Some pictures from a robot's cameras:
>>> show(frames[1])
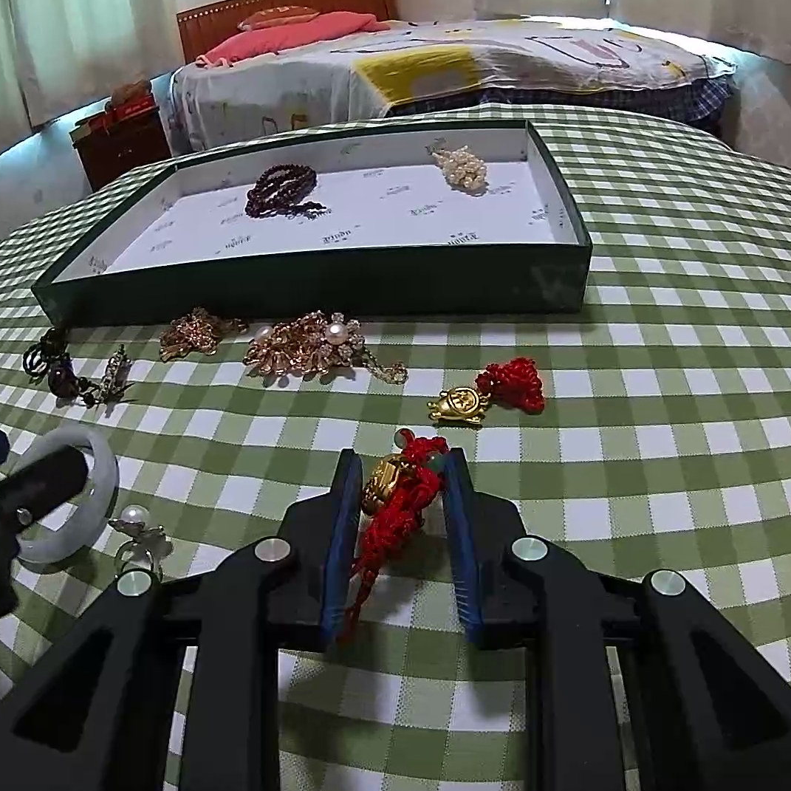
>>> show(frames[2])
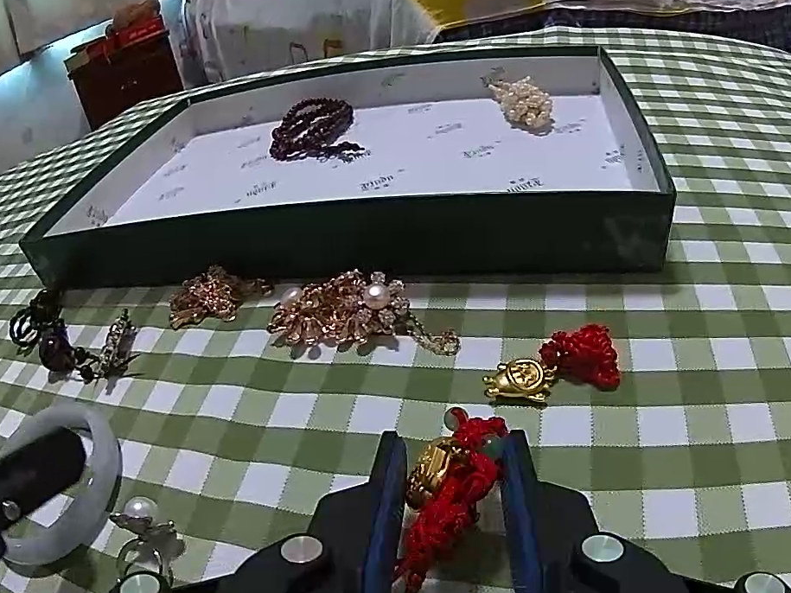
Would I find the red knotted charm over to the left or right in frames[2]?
right
